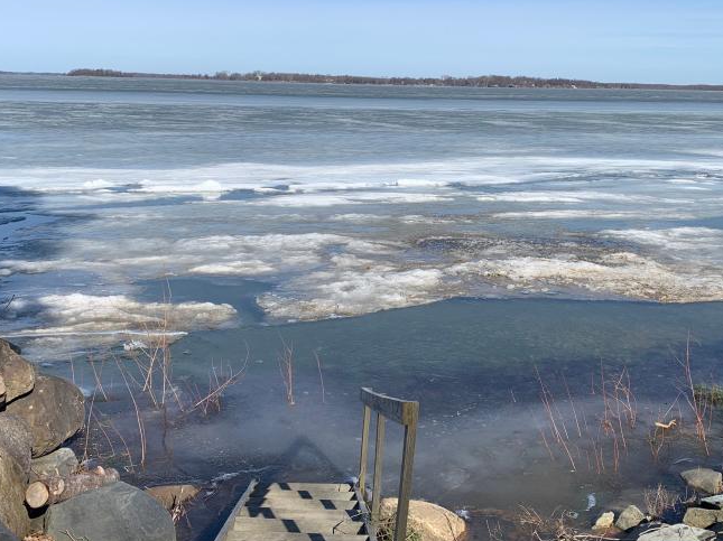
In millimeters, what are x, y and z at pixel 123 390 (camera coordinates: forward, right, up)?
(9993, -2546, -1283)

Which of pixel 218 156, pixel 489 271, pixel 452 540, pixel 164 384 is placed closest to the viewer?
pixel 452 540

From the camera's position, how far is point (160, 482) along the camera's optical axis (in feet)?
26.5

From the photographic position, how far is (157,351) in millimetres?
10934

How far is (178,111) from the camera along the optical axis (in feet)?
213

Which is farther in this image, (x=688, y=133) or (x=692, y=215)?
(x=688, y=133)

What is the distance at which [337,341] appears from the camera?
11.8 m

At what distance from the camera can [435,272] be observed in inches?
585

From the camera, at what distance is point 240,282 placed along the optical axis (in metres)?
14.3

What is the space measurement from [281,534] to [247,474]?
6.25 feet

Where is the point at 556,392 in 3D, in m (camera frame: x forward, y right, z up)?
(10.20, 2.19, -1.37)

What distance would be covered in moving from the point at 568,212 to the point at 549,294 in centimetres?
787

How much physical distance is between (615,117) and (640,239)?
6002 centimetres

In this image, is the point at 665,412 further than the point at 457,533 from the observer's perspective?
Yes

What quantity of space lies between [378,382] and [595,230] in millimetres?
10013

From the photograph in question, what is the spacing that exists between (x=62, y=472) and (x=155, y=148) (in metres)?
29.4

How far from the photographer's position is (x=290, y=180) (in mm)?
26188

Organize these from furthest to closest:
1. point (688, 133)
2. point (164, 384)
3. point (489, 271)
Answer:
point (688, 133) > point (489, 271) > point (164, 384)

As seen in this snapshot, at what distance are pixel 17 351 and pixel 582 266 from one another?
9.54 metres

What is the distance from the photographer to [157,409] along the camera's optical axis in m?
9.56

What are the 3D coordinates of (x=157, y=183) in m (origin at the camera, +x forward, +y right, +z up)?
(25.22, -5.58, 2.41)

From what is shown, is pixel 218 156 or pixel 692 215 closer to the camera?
pixel 692 215

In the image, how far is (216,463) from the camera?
8.48m
